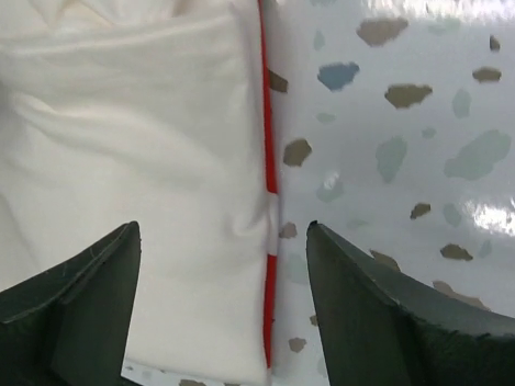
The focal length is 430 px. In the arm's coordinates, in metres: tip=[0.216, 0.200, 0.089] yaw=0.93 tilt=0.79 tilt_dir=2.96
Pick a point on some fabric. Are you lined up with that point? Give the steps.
Fabric: at (115, 112)
Going straight down, the gripper lands at: (288, 190)
Gap right in the picture ≈ -0.103 m
Gap up in the picture ≈ 0.038 m
Picture right, in the arm's axes = (cos(yaw), sin(yaw)) = (cos(0.93), sin(0.93)) = (0.598, 0.802)
Picture up, in the arm's axes = (-sin(yaw), cos(yaw)) = (-0.802, 0.598)
Move = gap right × picture right + gap up × picture up = -0.103 × (0.598, 0.802) + 0.038 × (-0.802, 0.598) = (-0.092, -0.060) m
New position = tip + move = (0.216, 0.200) + (-0.092, -0.060) = (0.124, 0.140) m
Distance to move = √((-0.092)² + (-0.060)²) = 0.110 m
Lined up (within 0.02 m)? 0.110 ≥ 0.02, so no
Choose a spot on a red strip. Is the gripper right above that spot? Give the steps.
Red strip: at (269, 293)
Going straight down, the gripper lands at: (288, 190)
Gap right in the picture ≈ -0.010 m
Gap up in the picture ≈ -0.060 m
Picture right, in the arm's axes = (cos(yaw), sin(yaw)) = (cos(0.93), sin(0.93)) = (0.598, 0.802)
Picture up, in the arm's axes = (-sin(yaw), cos(yaw)) = (-0.802, 0.598)
Move = gap right × picture right + gap up × picture up = -0.010 × (0.598, 0.802) + (-0.060) × (-0.802, 0.598) = (0.042, -0.044) m
New position = tip + move = (0.216, 0.200) + (0.042, -0.044) = (0.258, 0.156) m
Distance to move = √(0.042² + (-0.044)²) = 0.061 m
Lined up (within 0.02 m)? 0.061 ≥ 0.02, so no
